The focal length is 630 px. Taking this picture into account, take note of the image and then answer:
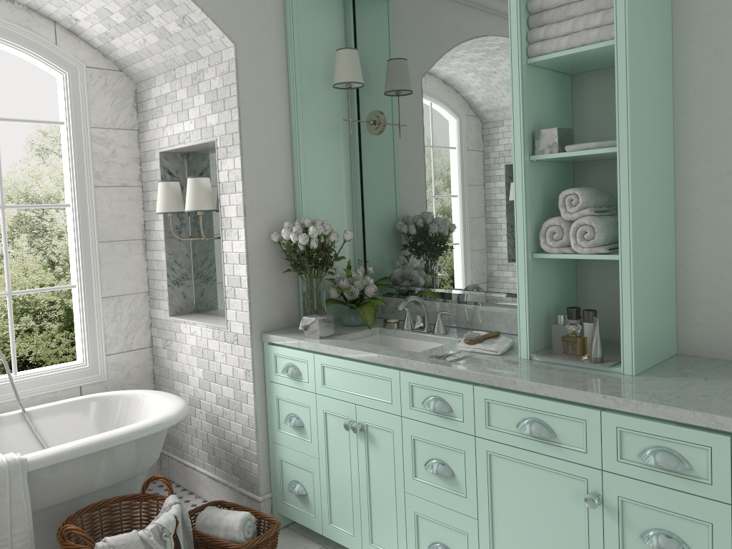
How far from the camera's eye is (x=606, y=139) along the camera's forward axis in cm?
285

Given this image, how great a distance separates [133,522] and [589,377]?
2251mm

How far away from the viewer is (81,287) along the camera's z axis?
13.4 feet

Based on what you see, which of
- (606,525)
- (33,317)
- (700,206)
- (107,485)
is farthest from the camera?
(33,317)

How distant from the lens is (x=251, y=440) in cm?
362

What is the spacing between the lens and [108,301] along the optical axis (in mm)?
4203

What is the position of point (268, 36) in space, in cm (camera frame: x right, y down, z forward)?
(-56, -121, 362)

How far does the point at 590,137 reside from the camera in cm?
290

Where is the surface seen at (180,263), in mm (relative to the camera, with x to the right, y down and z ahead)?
(-1248, 105, 4261)

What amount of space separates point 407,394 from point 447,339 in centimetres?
52

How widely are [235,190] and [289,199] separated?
1.11ft

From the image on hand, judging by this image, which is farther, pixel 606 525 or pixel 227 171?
pixel 227 171

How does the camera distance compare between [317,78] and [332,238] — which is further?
[317,78]

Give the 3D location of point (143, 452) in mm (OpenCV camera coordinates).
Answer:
(-1170, 1073, 3327)

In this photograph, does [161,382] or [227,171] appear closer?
[227,171]

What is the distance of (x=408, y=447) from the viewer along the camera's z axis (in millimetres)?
2855

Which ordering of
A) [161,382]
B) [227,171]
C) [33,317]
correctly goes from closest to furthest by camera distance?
[227,171], [161,382], [33,317]

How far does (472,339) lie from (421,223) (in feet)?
3.05

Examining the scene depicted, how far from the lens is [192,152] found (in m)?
4.20

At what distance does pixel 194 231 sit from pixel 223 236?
666 mm

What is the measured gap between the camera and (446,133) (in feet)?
11.4

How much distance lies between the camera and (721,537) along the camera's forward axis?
1.95 m

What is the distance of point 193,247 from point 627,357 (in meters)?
2.89
